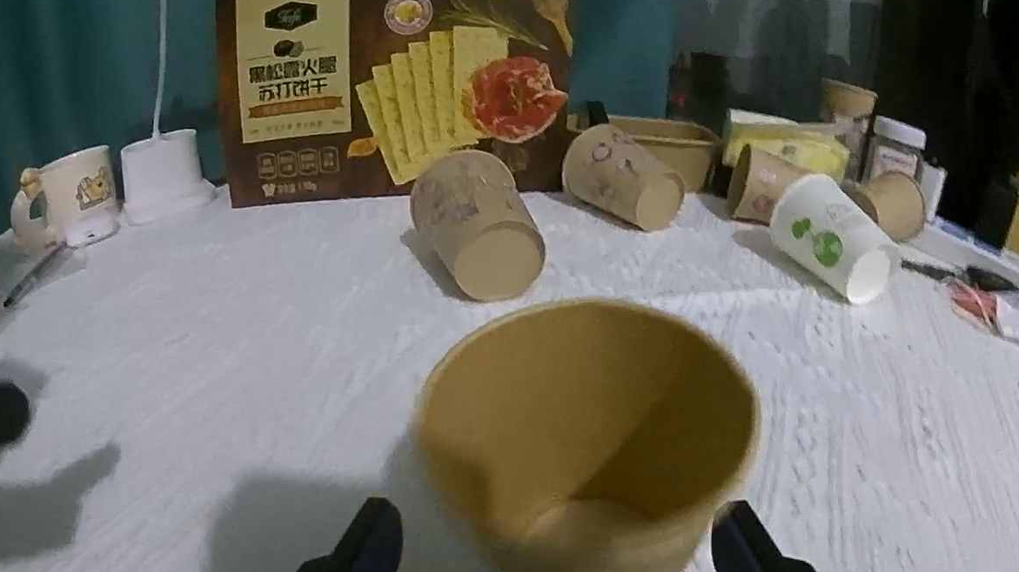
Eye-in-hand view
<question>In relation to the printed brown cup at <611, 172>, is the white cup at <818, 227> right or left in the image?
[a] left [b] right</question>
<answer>[b] right</answer>
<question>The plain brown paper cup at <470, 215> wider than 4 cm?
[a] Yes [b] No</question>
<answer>[a] Yes</answer>
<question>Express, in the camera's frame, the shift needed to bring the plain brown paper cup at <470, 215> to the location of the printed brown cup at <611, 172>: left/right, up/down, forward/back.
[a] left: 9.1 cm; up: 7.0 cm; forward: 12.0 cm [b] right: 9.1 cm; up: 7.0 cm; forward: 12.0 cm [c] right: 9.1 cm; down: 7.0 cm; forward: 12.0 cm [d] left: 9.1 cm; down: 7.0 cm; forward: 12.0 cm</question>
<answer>[b] right: 9.1 cm; up: 7.0 cm; forward: 12.0 cm</answer>
